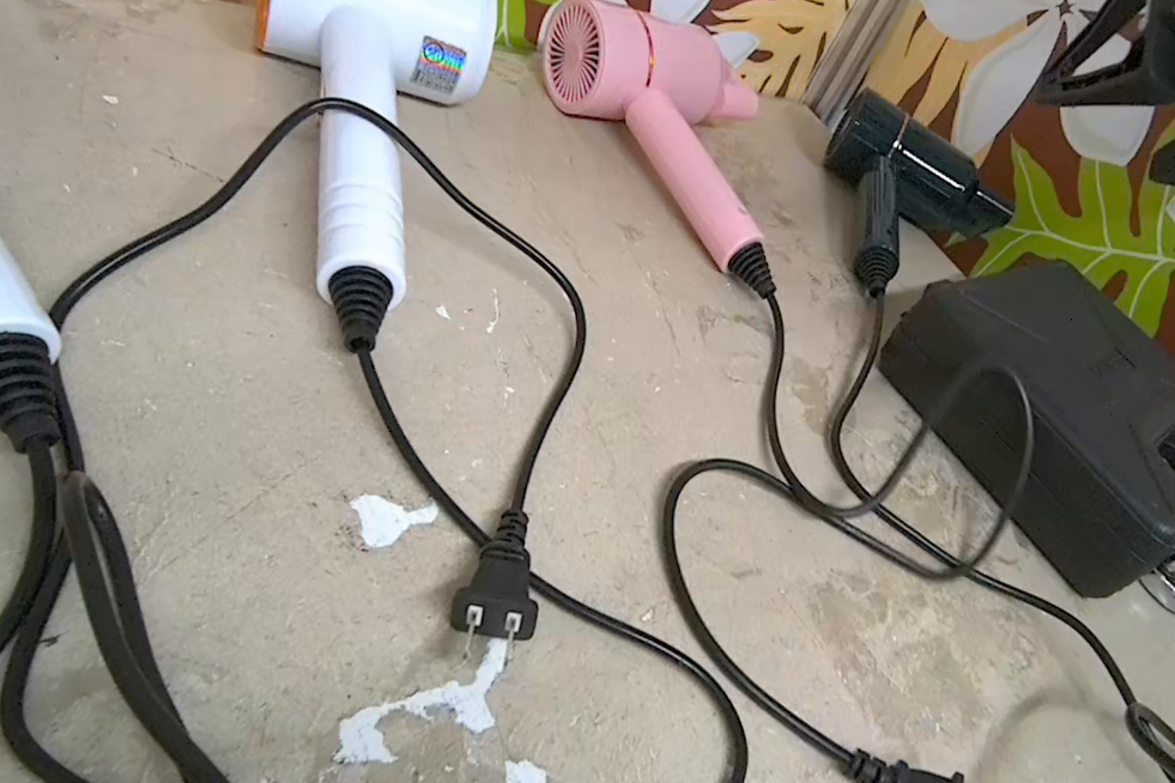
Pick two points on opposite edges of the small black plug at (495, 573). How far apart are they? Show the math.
Real span ~ 3.9 cm
Edge pixels: (493, 637), (498, 522)
Span in pixels = sqrt((498 - 493)**2 + (637 - 522)**2) = 115 px
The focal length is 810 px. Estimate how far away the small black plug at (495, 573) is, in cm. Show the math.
Distance from the camera = focal length * real span / span in pixels = 810 * 3.9 / 115 = 27.5 cm
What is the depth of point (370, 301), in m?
0.316
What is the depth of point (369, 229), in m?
0.325
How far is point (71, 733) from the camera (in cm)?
20.3
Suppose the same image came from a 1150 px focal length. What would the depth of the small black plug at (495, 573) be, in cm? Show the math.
Distance from the camera = focal length * real span / span in pixels = 1150 * 3.9 / 115 = 39.0 cm
